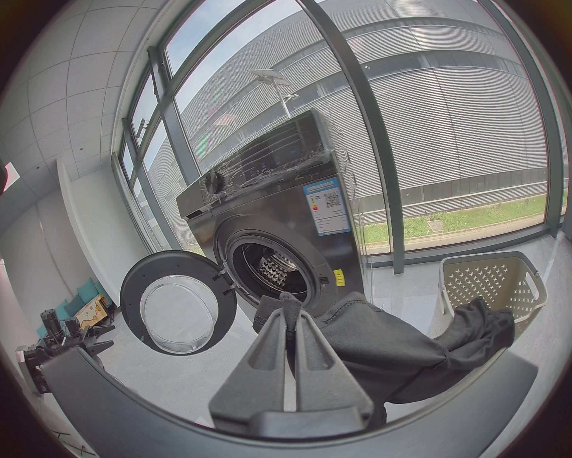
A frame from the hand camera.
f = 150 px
camera-to-pixel [187, 171] distance: 1253 millimeters
camera-to-pixel [279, 229] distance: 371 millimeters
camera-to-pixel [195, 196] distance: 452 millimeters
